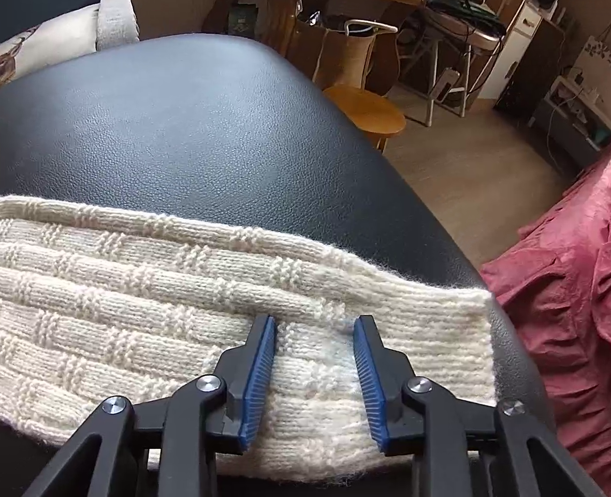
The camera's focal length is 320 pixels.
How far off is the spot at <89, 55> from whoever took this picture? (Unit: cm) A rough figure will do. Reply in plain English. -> Maybe 24 cm.
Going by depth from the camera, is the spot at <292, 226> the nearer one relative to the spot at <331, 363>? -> No.
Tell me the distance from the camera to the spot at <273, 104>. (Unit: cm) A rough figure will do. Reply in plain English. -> Its depth is about 22 cm.
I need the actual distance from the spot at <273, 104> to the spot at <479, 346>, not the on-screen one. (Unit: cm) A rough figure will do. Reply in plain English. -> About 21 cm, straight-line.
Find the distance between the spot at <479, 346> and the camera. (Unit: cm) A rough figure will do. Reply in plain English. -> The camera is 13 cm from the spot at <479, 346>.
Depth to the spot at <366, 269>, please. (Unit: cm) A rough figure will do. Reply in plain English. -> Looks like 14 cm.
